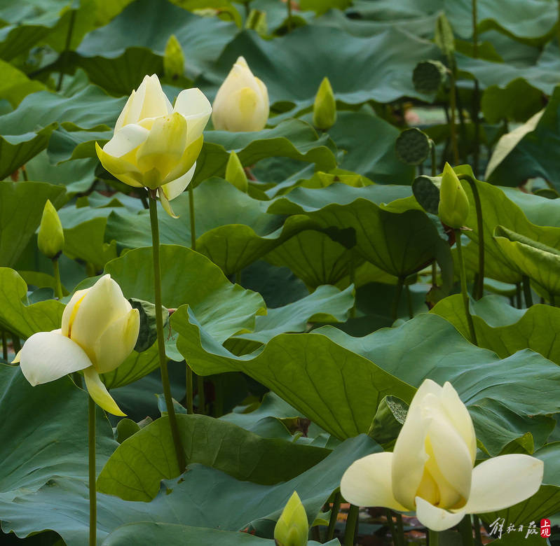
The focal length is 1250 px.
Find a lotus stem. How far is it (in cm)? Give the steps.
Location: (162, 337)
Edges: (151, 192), (181, 472)
Size in the image = sqrt((181 - 151)**2 + (472 - 192)**2) = 282 px
True size ~ 35.0 cm
Distance = focal length * true size / size in the image = 1250 * 35.0 / 282 = 155.1 cm
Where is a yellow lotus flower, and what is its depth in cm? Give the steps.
Location: (440, 466)
Edges: (352, 465), (542, 470)
Size in the image = sqrt((542 - 352)**2 + (470 - 465)**2) = 190 px
True size ~ 18.2 cm
Distance = focal length * true size / size in the image = 1250 * 18.2 / 190 = 119.7 cm
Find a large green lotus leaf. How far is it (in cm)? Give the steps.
Location: (300, 374)
Edges: (174, 326), (407, 400)
Size in the image = sqrt((407 - 174)**2 + (400 - 326)**2) = 244 px
True size ~ 30.9 cm
Distance = focal length * true size / size in the image = 1250 * 30.9 / 244 = 158.3 cm
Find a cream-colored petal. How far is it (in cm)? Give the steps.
Location: (97, 313)
Edges: (80, 346), (115, 282)
Size in the image = sqrt((115 - 80)**2 + (346 - 282)**2) = 73 px
True size ~ 8.0 cm
Distance = focal length * true size / size in the image = 1250 * 8.0 / 73 = 137.0 cm
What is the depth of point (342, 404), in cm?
159.5
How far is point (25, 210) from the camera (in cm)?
234.3
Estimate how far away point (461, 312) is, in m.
1.988
